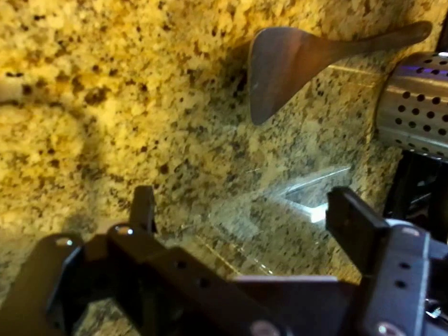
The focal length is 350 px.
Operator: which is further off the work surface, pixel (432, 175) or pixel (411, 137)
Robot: pixel (411, 137)
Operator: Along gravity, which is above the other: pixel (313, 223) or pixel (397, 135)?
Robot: pixel (397, 135)
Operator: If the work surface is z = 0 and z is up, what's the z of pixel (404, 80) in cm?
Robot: ~1.9 centimetres
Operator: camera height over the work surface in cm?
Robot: ~21.8 centimetres
